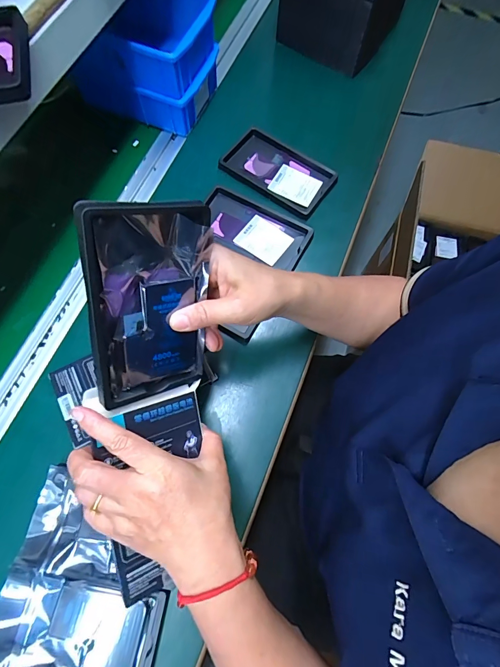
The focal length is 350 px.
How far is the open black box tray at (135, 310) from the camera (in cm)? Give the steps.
Edges: (101, 201), (127, 405)
Real size ≈ 16.2 cm
Size in the image = √((127 − 101)² + (405 − 201)²) = 206 px
Depth = focal length × real size / size in the image = 350 × 16.2 / 206 = 27.5 cm
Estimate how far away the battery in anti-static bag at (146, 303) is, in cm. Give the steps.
Edges: (152, 213), (152, 395)
Real size ≈ 14.6 cm
Size in the image = 395 − 213 = 182 px
Depth = focal length × real size / size in the image = 350 × 14.6 / 182 = 28.1 cm
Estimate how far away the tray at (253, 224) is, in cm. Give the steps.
Edges: (205, 201), (307, 247)
Real size ≈ 15.9 cm
Size in the image = √((307 − 205)² + (247 − 201)²) = 112 px
Depth = focal length × real size / size in the image = 350 × 15.9 / 112 = 49.7 cm
